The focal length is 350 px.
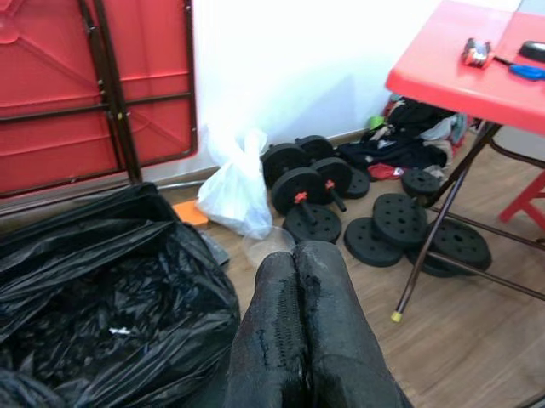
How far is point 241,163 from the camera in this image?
1.145 meters

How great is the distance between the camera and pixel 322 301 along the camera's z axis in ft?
0.228

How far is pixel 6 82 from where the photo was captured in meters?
0.805

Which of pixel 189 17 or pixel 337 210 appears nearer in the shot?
pixel 189 17

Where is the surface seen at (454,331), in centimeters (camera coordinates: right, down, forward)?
(52.6, 37.8, 102.1)

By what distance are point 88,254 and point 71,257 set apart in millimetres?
31

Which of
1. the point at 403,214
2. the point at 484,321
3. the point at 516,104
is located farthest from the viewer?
the point at 403,214

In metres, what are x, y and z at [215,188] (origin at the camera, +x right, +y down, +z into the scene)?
(-0.209, -0.054, 1.177)

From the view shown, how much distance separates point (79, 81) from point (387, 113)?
136.8 centimetres

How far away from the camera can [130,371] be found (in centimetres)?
64.9

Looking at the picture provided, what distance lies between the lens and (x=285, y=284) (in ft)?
0.260

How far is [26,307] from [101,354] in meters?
0.191

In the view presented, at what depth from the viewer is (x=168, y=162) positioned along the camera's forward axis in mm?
1155

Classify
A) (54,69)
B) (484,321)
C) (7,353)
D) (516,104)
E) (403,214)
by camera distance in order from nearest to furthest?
(516,104) → (7,353) → (54,69) → (484,321) → (403,214)

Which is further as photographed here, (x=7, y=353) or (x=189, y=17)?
(x=189, y=17)

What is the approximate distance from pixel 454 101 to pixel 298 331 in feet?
1.814

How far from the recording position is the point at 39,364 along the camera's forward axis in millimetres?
721

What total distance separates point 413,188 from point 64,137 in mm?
1270

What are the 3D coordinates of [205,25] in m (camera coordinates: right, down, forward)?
(-0.212, -0.536, 1.032)

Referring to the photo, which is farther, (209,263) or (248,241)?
(248,241)

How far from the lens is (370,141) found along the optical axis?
5.442ft

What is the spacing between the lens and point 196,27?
1020mm

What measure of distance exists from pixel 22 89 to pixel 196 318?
688mm
